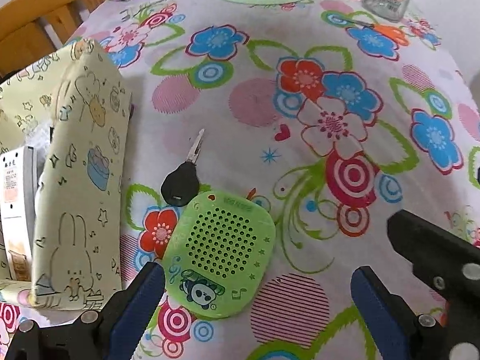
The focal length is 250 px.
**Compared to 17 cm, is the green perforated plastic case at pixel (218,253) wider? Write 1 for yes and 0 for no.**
0

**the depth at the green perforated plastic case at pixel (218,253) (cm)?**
17.7 cm

